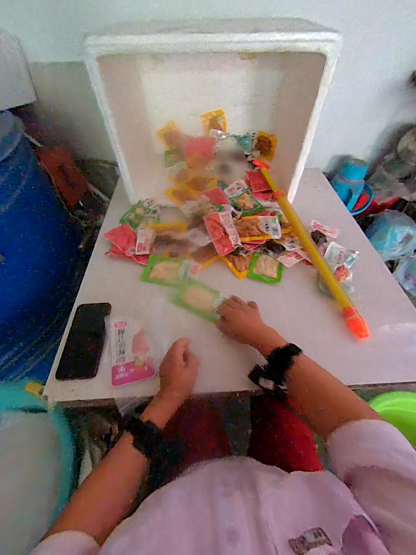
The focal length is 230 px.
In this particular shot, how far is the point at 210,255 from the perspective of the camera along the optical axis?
0.596 metres

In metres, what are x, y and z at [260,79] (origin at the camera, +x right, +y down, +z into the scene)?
(0.168, -0.637, 0.725)

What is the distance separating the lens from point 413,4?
75.9cm

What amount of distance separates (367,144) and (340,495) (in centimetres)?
130.8

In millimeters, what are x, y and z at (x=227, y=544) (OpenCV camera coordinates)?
(17, 234, 197)

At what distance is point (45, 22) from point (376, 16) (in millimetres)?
1153

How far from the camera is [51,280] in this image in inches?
31.22

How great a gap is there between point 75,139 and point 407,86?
130.2cm

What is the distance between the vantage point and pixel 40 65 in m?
0.759

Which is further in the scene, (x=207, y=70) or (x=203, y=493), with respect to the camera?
(x=207, y=70)

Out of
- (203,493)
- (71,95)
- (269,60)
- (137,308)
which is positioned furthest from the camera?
(71,95)

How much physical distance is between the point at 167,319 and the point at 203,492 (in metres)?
0.299

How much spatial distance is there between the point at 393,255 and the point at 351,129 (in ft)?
2.108

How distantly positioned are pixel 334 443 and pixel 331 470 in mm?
29

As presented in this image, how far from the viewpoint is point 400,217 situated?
1021 millimetres

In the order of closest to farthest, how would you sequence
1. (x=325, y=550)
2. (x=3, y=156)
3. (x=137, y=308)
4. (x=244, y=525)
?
1. (x=325, y=550)
2. (x=244, y=525)
3. (x=137, y=308)
4. (x=3, y=156)

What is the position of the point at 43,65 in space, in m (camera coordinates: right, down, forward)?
(-0.557, -0.716, 0.763)

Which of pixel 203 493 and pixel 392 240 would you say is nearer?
pixel 203 493

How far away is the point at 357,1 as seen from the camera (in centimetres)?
82.0

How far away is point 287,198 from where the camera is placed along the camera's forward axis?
69.3cm

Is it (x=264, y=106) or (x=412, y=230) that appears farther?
(x=412, y=230)

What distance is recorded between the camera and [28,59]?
2.482ft

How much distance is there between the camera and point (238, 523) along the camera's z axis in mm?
216
